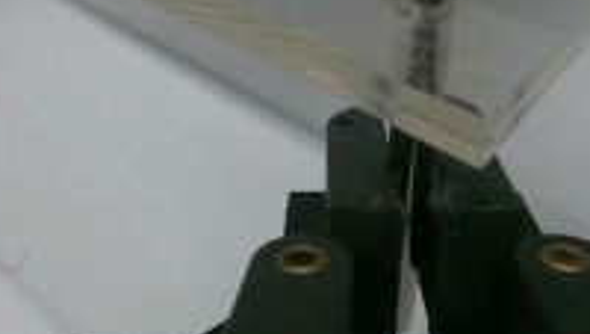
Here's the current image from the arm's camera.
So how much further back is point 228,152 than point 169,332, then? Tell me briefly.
Something like 2.4 cm.
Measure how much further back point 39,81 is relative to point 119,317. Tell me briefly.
By about 4.8 cm.
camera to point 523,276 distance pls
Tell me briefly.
The camera is 6.6 cm from point 523,276.
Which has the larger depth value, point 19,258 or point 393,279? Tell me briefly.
That's point 19,258.
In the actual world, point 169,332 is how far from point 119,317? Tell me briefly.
It's about 1.4 cm.
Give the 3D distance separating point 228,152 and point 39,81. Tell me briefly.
approx 7.0 cm
